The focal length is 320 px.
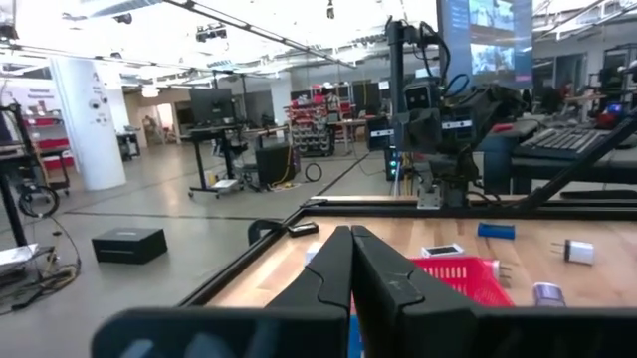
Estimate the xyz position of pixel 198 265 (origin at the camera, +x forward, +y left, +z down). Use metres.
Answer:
(2.441, 0.934, 0.631)

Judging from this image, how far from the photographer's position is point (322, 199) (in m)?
0.887

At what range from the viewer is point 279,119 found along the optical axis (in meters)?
5.399

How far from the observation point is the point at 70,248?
3.051 meters

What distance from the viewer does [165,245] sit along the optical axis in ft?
9.238

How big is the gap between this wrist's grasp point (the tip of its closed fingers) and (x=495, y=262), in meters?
0.443

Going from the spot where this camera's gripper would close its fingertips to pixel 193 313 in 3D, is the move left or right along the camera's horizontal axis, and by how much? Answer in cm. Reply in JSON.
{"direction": "left", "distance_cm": 2.4}

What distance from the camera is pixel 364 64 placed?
16.944 feet

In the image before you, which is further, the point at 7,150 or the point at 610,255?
the point at 7,150

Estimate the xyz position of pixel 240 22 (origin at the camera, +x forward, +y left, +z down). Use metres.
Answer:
(4.629, 1.171, -2.308)

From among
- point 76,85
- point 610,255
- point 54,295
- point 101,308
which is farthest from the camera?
point 76,85

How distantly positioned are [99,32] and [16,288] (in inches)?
148.09

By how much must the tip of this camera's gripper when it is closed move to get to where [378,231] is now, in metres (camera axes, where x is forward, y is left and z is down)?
(0.571, -0.110, 0.085)

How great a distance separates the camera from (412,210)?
2.415ft

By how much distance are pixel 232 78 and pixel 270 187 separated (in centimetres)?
212.1

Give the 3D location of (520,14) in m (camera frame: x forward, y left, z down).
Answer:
(1.263, -0.786, -0.664)

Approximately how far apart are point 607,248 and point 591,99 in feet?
17.336

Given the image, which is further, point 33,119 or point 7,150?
point 33,119

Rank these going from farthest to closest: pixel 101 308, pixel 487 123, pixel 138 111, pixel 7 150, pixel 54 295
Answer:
pixel 138 111, pixel 7 150, pixel 54 295, pixel 101 308, pixel 487 123

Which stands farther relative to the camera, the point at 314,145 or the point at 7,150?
the point at 314,145

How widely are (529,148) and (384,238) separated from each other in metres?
0.572

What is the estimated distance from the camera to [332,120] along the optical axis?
5.226 meters

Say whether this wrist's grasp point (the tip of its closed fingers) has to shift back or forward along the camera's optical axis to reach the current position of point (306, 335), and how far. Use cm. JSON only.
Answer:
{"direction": "back", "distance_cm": 7.5}

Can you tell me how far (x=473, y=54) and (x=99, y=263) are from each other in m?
3.092

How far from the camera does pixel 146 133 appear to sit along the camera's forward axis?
18.203 ft

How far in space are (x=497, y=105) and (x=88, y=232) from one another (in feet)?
13.189

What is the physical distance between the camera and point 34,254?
2.670 metres
